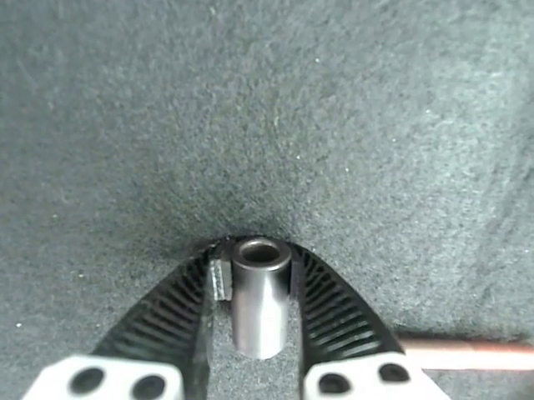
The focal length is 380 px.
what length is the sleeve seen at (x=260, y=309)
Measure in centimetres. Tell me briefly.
4.1 cm or so.
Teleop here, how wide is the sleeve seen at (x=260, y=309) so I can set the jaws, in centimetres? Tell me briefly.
1.8 cm wide.
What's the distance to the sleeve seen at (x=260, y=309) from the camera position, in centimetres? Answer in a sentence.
It's roughly 11.8 cm from the lens.
